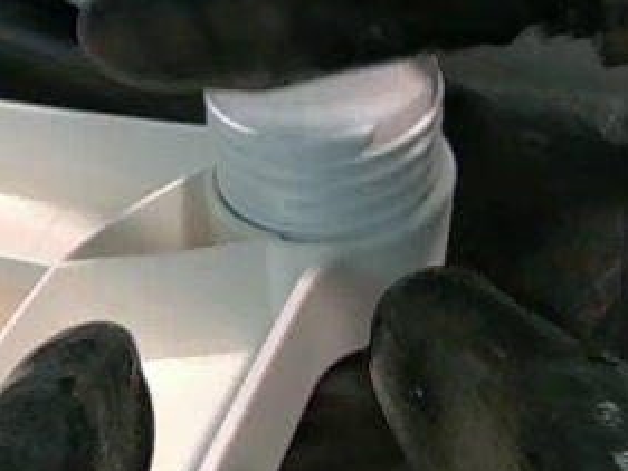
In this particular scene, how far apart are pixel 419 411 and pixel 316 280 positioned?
80 millimetres

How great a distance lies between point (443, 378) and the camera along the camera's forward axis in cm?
8.7

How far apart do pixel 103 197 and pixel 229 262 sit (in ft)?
0.208

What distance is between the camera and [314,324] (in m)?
0.174

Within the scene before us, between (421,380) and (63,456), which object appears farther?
(421,380)

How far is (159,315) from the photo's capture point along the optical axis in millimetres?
184

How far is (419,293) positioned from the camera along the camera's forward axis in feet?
0.318

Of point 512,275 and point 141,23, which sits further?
point 512,275

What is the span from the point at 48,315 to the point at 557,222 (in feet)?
0.390

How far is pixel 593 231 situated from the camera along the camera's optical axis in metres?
0.214

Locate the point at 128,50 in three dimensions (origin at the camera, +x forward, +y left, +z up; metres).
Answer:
(0.133, 0.028, 0.028)

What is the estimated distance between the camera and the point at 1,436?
7.0cm

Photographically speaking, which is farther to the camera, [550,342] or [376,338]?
[376,338]

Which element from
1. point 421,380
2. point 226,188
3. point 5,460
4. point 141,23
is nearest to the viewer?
point 5,460

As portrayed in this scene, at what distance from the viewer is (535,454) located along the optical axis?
0.231ft

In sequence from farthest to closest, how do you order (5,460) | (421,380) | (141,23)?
(141,23) > (421,380) > (5,460)

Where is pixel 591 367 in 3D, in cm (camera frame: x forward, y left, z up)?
(7.7, -2.3, -1.1)

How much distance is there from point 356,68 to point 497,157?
0.108 m

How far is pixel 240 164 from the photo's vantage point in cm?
17.4

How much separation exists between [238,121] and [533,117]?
0.331ft

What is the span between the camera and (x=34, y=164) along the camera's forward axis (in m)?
0.229

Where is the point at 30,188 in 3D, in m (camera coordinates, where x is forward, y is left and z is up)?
(0.235, 0.077, 0.013)
